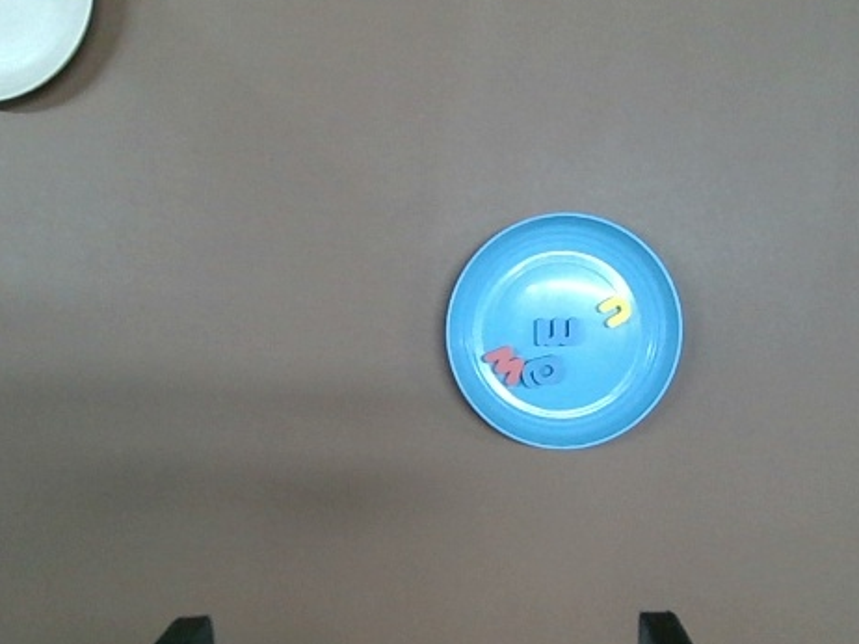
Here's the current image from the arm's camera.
**How much is the width of the blue plate? A rough figure will do. Say it as you would aloud.**
one hundred ninety-six millimetres

